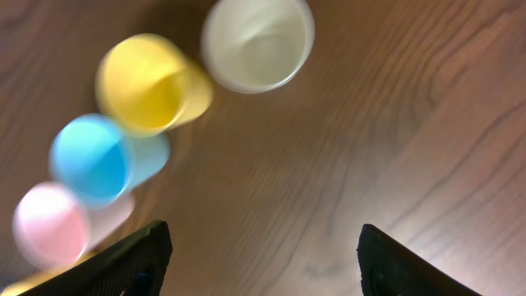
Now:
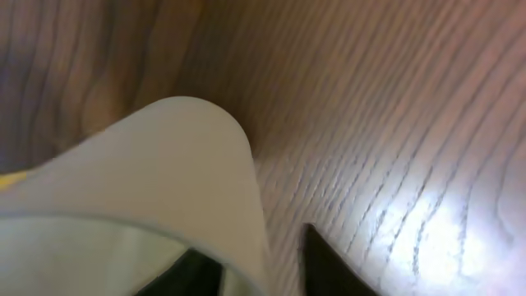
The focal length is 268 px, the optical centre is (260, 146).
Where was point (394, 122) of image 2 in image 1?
[369, 59]
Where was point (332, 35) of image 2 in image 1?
[345, 16]
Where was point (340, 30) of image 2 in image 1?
[349, 14]
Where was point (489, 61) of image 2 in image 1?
[412, 35]
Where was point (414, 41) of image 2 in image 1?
[381, 22]
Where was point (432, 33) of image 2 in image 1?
[389, 20]
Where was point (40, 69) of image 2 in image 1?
[196, 16]
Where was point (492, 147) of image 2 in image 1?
[413, 75]
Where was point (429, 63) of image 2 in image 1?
[387, 33]
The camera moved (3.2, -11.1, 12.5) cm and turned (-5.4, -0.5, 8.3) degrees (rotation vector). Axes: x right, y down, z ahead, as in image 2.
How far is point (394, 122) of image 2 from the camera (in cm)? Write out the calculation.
Match in image 1: (369, 59)
Lens distortion: small
With the camera's turn undone = (369, 59) rotated by (5.4, 0.5, -8.3) degrees = (360, 14)
Parallax in y = 14 - 122 = -108 px
Pixels from centre = 14 - 146 = -132 px
Depth = (focal length · move down - pixels from centre · move ahead) / parallax = (268 · (-11.1) - (-132) · 12.5) / (-108) = (-2974.8 - (-1650)) / (-108) = -1324.8 / (-108) = 12.3 cm
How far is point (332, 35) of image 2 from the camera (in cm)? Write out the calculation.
Match in image 1: (345, 16)
Lens distortion: small
With the camera's turn undone = (345, 16) rotated by (5.4, 0.5, -8.3) degrees = (330, -29)
Parallax in y = -29 - 35 = -64 px
Pixels from centre = -29 - 146 = -175 px
Depth = (focal length · move down - pixels from centre · move ahead) / parallax = (268 · (-11.1) - (-175) · 12.5) / (-64) = (-2974.8 - (-2187.5)) / (-64) = -787.3 / (-64) = 12.3 cm
